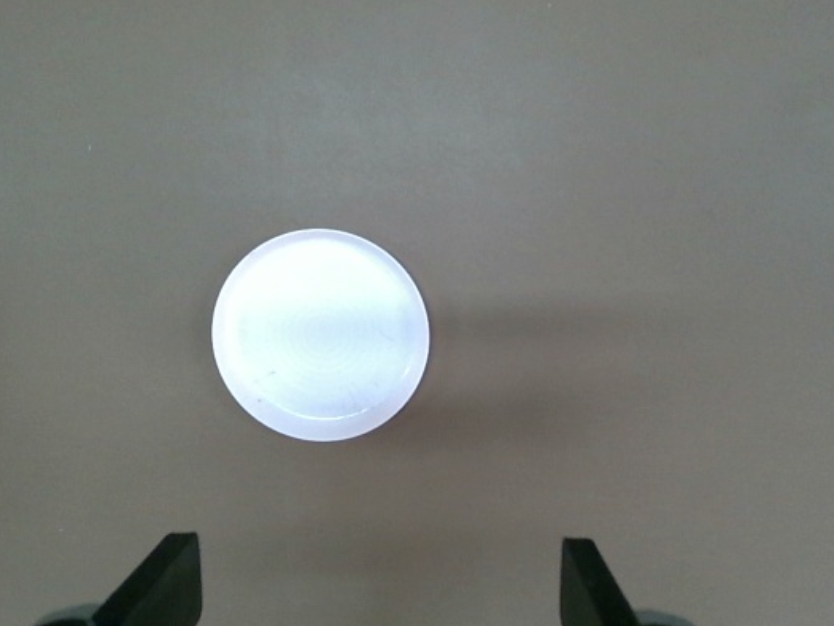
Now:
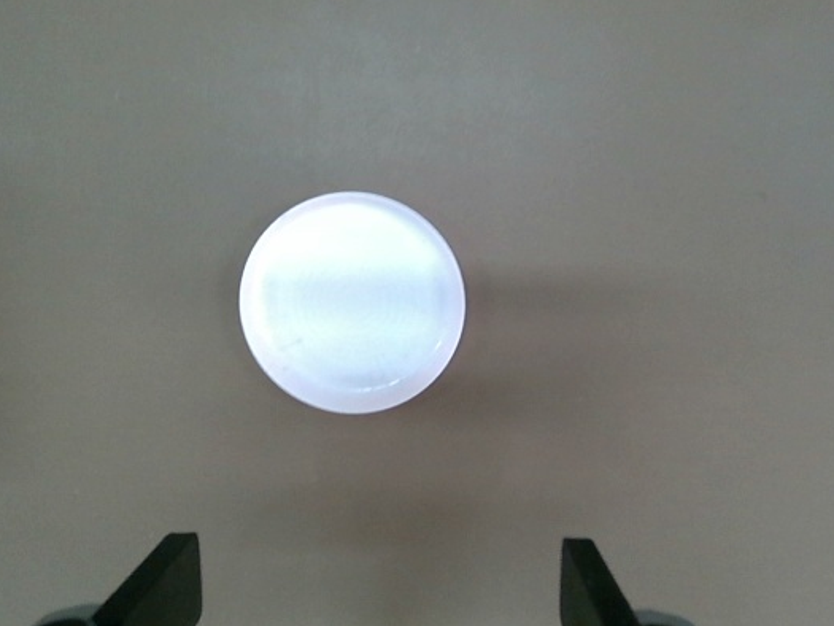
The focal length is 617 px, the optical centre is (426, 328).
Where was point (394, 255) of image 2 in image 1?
[359, 286]
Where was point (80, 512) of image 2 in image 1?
[64, 551]
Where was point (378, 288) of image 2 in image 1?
[346, 319]
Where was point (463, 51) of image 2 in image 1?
[415, 91]
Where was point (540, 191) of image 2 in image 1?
[497, 219]
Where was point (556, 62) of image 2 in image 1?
[505, 98]
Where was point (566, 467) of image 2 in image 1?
[539, 487]
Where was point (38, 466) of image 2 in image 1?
[22, 506]
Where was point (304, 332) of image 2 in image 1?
[276, 365]
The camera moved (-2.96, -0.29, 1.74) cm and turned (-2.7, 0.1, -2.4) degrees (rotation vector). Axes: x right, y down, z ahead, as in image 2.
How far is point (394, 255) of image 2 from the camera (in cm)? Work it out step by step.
Match in image 1: (359, 286)
Lens distortion: small
With the camera's turn undone = (359, 286) rotated by (2.7, -0.1, 2.4) degrees = (360, 254)
Parallax in x = 360 - 394 = -34 px
Pixels from centre = 360 - 426 = -66 px
Depth = (focal length * move right - pixels from centre * move ahead) / parallax = (617 * (-2.96) - (-66) * 1.74) / (-34) = (-1826.32 - (-114.84)) / (-34) = -1711.48 / (-34) = 50.3 cm
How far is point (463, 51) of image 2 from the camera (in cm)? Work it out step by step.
Match in image 1: (415, 91)
Lens distortion: small
With the camera's turn undone = (415, 91) rotated by (2.7, -0.1, 2.4) degrees = (424, 57)
Parallax in x = 424 - 463 = -39 px
Pixels from centre = 424 - 426 = -2 px
Depth = (focal length * move right - pixels from centre * move ahead) / parallax = (617 * (-2.96) - (-2) * 1.74) / (-39) = (-1826.32 - (-3.48)) / (-39) = -1822.84 / (-39) = 46.7 cm
